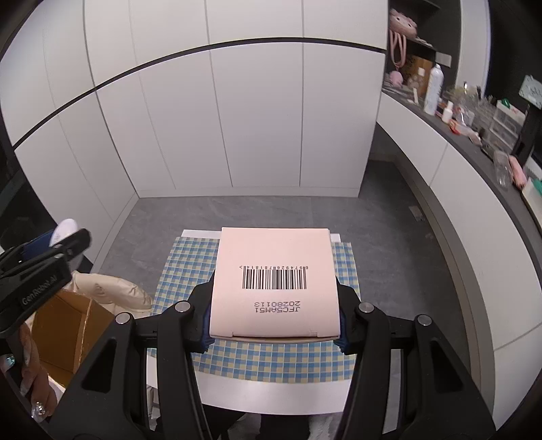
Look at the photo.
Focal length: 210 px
(1) Depth reading at pixel x=180, y=324? Give it in metres. Tell me briefly.
Solution: Roughly 0.063 meters from the viewpoint.
(2) From where this photo was taken, how far away is pixel x=134, y=97? Give it in metres. Tell me briefly.
Solution: Somewhere near 0.941 meters.
(3) which is nearer, pixel x=332, y=155 or pixel x=208, y=90
Tell me briefly.
Solution: Pixel x=208, y=90 is nearer the lens.
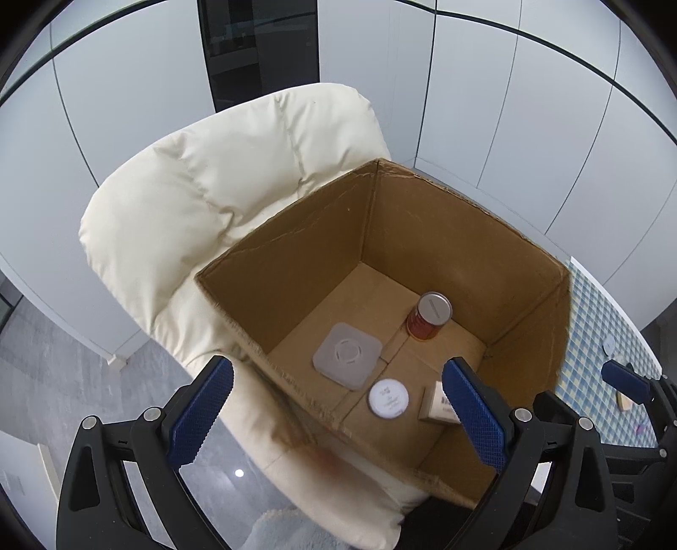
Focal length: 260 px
(4) Depth reading at pixel x=486, y=360? Give it in metres. Tell me briefly.
Solution: Roughly 0.368 meters from the viewpoint.
(5) From where this photo was taken, how far away is pixel x=160, y=176? Give it in metres. Tell me briefly.
Solution: Somewhere near 0.238 meters.
(6) which is nearer, pixel x=313, y=170 or pixel x=222, y=373
Tell me briefly.
Solution: Pixel x=222, y=373 is nearer the lens.
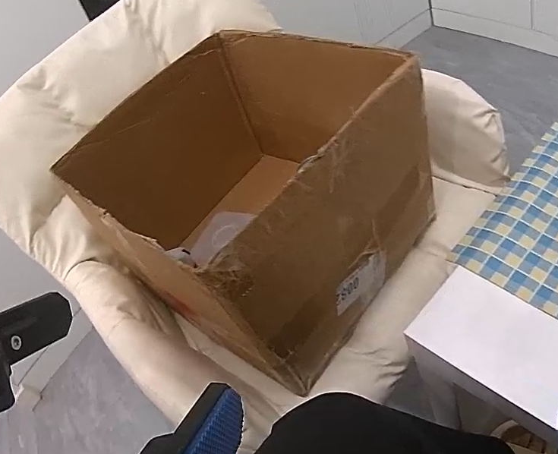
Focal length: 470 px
(7) Depth reading at pixel x=211, y=65? Give it in metres. Tell me briefly.
Solution: Roughly 0.582 meters from the viewpoint.
(8) From where this photo was taken, how far away is pixel x=215, y=20? Give it in metres. Tell me briefly.
Solution: Somewhere near 0.651 meters.
(9) which is nearer, pixel x=490, y=83 or pixel x=334, y=52
Tell me briefly.
Solution: Pixel x=334, y=52 is nearer the lens.
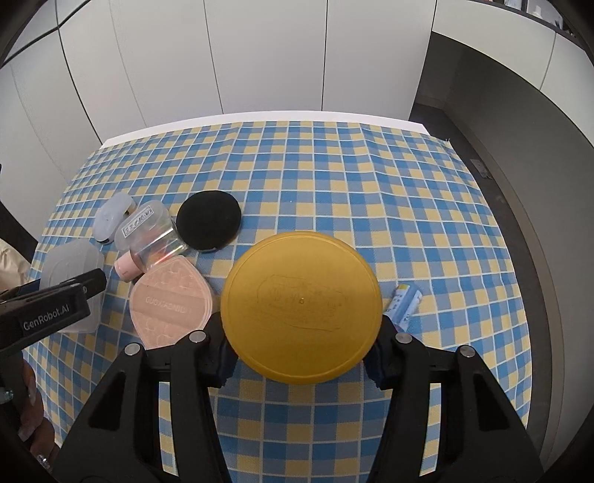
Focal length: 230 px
(10) Depth reading at pixel x=394, y=159? Give it in metres. Tell me briefly.
Solution: Roughly 0.213 meters from the viewpoint.
(11) From where this photo was taken, how far away is pixel x=454, y=69? Give it in metres. Tell me briefly.
Solution: Somewhere near 1.025 meters.
(12) which is nearer, pixel x=413, y=346 or pixel x=217, y=259
Tell me briefly.
Solution: Pixel x=413, y=346 is nearer the lens.
